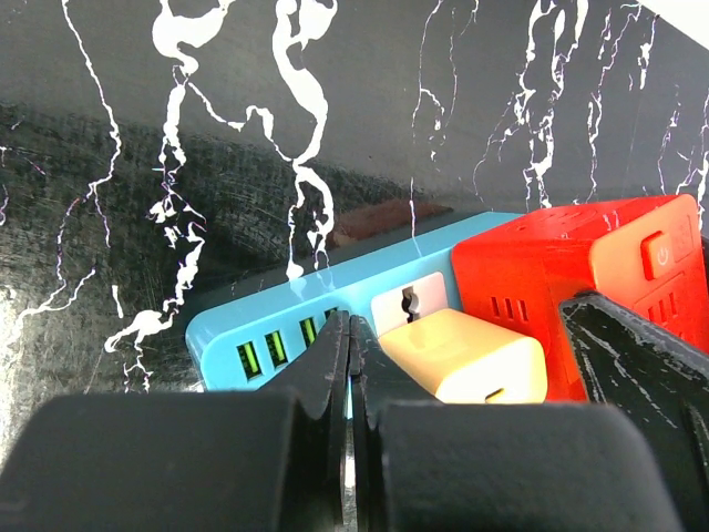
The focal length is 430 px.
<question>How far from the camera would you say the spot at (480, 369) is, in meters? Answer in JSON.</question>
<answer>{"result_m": 0.125}</answer>
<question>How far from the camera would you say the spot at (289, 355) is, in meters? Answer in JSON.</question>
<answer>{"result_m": 0.144}</answer>
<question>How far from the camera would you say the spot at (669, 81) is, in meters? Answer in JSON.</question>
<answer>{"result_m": 0.275}</answer>
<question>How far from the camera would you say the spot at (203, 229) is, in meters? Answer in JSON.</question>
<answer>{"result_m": 0.155}</answer>
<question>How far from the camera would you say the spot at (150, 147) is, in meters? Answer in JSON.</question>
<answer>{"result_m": 0.144}</answer>
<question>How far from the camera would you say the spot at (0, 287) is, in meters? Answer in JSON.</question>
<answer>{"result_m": 0.130}</answer>
